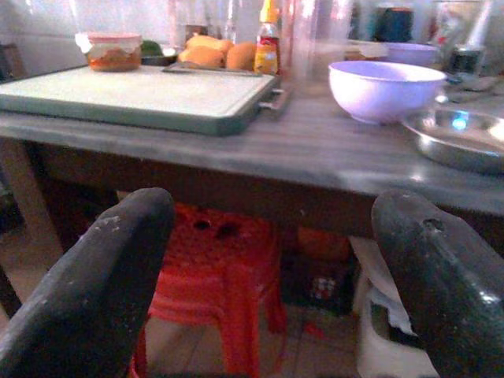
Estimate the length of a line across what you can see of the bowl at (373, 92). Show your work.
Physical size: about 12.6 cm
Opposite edges: (330, 89), (434, 97)
Apparent size = sqrt((434 - 330)^2 + (97 - 89)^2) = 104 px
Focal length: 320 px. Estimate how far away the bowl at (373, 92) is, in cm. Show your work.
Depth = focal length * physical size / apparent size = 320 * 12.6 / 104 = 38.8 cm
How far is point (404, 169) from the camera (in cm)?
31.4
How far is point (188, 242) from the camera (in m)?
0.625
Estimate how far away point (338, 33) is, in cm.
57.8
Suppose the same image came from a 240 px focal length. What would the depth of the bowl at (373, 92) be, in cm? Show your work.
Depth = focal length * physical size / apparent size = 240 * 12.6 / 104 = 29.1 cm
